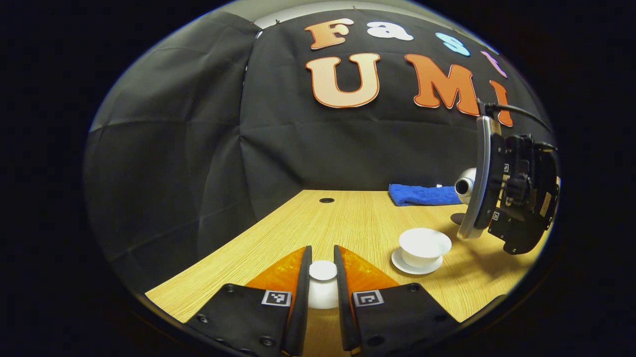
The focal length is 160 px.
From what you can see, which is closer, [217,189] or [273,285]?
[273,285]

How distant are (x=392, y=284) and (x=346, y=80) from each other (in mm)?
718

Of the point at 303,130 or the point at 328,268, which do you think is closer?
the point at 328,268

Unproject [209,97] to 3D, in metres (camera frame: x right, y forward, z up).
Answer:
(-0.402, 0.415, 0.343)

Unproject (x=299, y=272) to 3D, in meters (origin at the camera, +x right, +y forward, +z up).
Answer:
(-0.013, 0.091, -0.073)

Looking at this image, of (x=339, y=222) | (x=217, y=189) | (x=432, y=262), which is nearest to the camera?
(x=432, y=262)

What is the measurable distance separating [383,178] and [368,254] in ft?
1.492

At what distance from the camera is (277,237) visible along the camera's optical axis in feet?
1.033

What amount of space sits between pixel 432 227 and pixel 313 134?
0.566m

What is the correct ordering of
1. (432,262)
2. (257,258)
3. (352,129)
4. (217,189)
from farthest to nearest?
1. (352,129)
2. (217,189)
3. (257,258)
4. (432,262)

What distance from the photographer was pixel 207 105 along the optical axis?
418 mm

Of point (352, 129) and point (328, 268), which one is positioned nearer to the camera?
point (328, 268)

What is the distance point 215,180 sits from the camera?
501 mm

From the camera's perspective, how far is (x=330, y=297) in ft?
0.230

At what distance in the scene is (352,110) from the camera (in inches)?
22.59

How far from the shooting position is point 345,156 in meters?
0.640

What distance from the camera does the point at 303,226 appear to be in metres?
0.376

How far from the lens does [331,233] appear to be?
1.109ft

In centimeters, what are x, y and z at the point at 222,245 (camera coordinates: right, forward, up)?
(-37.7, 49.7, -29.8)

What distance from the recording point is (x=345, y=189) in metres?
0.687

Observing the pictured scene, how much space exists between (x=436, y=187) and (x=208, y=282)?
81.8 centimetres

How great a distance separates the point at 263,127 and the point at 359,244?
626 mm

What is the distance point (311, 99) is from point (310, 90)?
52mm
